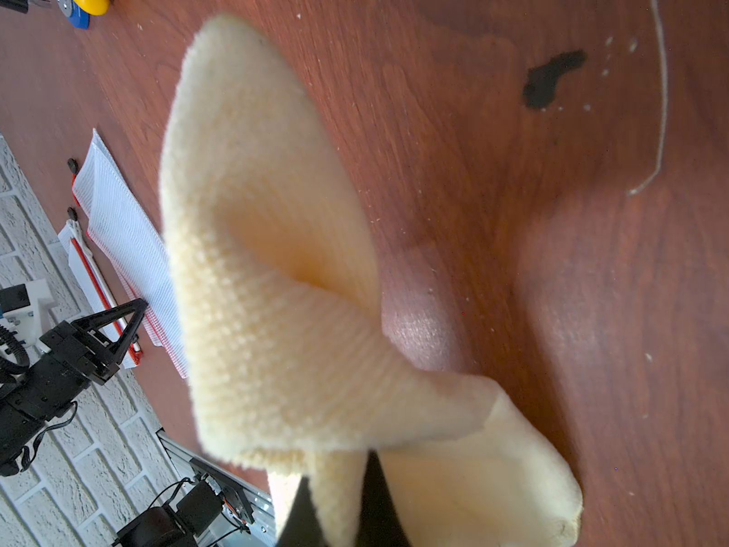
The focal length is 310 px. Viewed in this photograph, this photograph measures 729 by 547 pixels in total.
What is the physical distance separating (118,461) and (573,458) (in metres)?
0.914

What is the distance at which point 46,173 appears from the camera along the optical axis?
0.474 meters

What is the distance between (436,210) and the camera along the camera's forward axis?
0.451ft

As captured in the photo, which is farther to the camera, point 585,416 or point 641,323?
point 585,416

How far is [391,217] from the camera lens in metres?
0.152

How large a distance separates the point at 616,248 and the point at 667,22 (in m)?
0.059

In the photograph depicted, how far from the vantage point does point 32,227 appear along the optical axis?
0.649 meters

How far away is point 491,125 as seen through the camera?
114 mm

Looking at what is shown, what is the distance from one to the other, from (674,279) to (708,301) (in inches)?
0.41

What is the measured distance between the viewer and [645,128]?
0.308 ft

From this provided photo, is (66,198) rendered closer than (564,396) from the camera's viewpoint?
No

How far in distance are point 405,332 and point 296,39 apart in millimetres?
149

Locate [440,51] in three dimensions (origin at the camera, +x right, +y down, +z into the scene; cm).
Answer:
(2.8, -7.7, 11.4)

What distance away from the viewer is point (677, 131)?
0.091 meters

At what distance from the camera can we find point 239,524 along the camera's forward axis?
1.726ft

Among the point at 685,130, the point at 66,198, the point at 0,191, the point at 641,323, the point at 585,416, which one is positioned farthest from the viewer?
the point at 0,191

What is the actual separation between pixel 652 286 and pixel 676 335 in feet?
0.058

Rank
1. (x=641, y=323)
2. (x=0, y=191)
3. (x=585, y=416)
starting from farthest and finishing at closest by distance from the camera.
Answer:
(x=0, y=191) > (x=585, y=416) > (x=641, y=323)

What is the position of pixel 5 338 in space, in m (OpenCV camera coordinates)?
(-0.407, 0.069, 0.327)

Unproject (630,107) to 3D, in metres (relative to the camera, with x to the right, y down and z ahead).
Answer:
(0.078, -0.046, 0.094)

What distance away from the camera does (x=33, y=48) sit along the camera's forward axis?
0.323 metres

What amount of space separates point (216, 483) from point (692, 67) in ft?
2.215

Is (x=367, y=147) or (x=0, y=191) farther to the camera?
(x=0, y=191)
